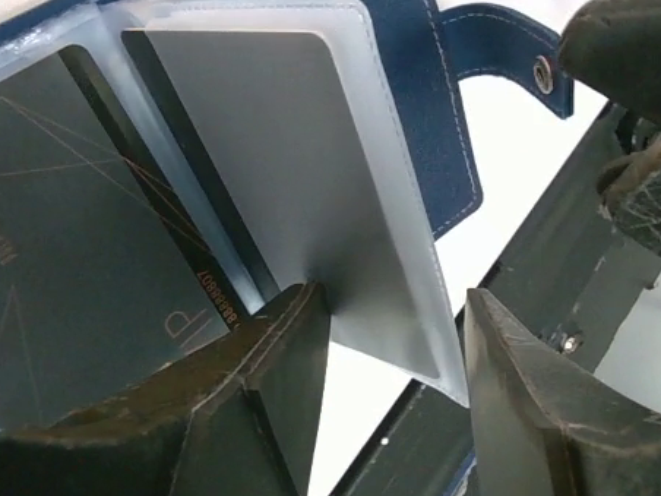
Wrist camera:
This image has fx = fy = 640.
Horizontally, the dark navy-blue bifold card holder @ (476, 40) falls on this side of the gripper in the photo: right
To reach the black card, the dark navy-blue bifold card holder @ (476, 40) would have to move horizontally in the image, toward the left.
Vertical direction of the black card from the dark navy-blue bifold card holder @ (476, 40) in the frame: down
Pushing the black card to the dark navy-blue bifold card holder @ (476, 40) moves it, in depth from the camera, farther
